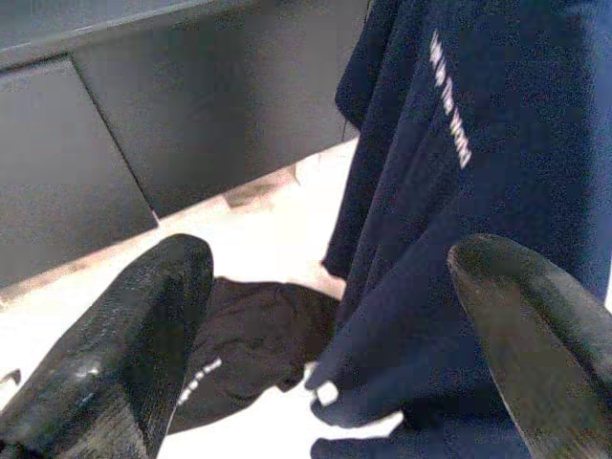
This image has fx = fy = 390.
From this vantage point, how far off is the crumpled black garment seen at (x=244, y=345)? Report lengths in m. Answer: That's 0.767 metres.
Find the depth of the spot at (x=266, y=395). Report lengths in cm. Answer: Roughly 74.0 centimetres from the viewpoint.
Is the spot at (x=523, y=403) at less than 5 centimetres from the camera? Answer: no
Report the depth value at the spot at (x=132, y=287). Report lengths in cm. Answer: Around 6.6 centimetres.
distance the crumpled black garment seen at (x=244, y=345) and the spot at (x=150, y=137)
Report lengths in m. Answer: Somewhere around 0.444 metres.
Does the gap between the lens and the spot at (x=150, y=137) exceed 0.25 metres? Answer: yes
